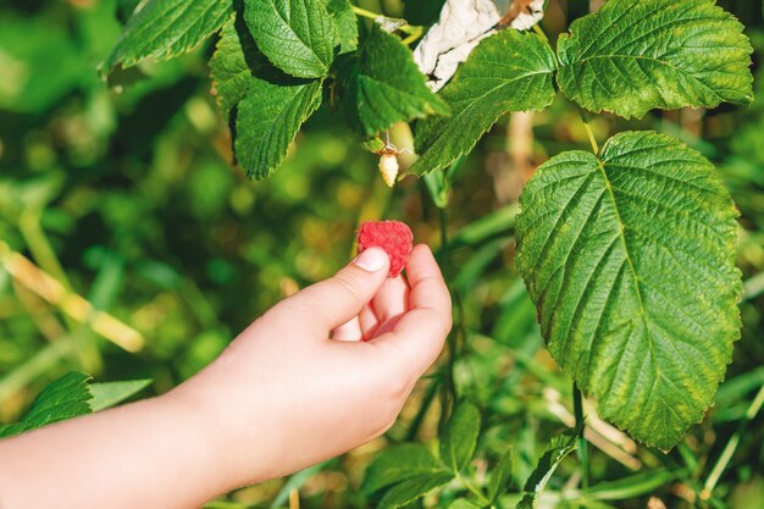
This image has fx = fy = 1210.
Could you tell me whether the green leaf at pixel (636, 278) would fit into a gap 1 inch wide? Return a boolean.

false

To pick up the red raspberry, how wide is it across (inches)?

My estimate is 0.7 inches.

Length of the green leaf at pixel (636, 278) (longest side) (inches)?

It's 3.7 inches long.

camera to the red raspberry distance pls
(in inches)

Roughly 15.8 inches from the viewpoint.

